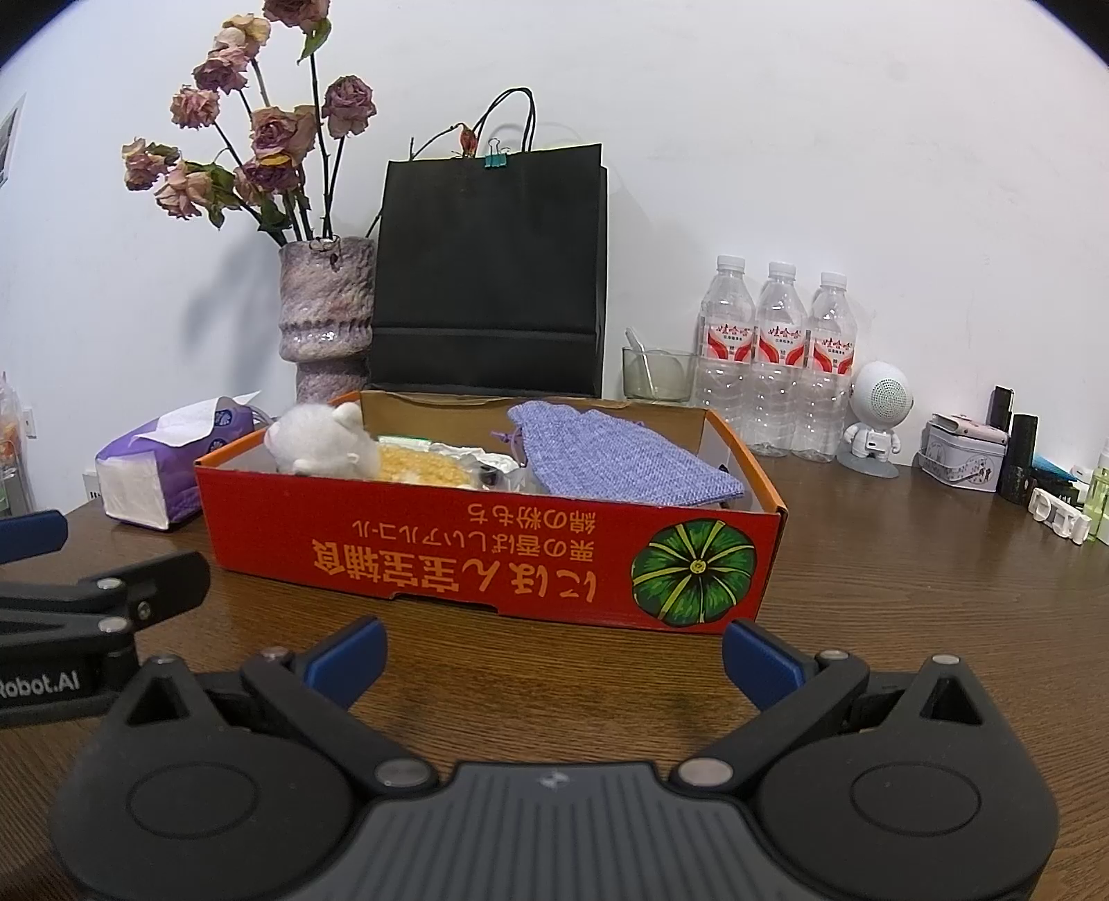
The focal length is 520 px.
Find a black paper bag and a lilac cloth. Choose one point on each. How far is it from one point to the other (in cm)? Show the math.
Black paper bag: at (491, 258), depth: about 49.8 cm
Lilac cloth: at (590, 455), depth: about 30.4 cm
Gap across the image: about 24.5 cm
Depth gap = 49.8 - 30.4 = 19.4 cm
Distance = sqrt(gap across the image^2 + depth gap^2) = sqrt(24.5^2 + 19.4^2) = 31.3 cm
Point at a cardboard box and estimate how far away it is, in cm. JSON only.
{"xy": [521, 555], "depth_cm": 24.5}
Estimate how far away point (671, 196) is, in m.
0.534
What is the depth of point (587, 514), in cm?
23.2
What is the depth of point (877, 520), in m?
0.406
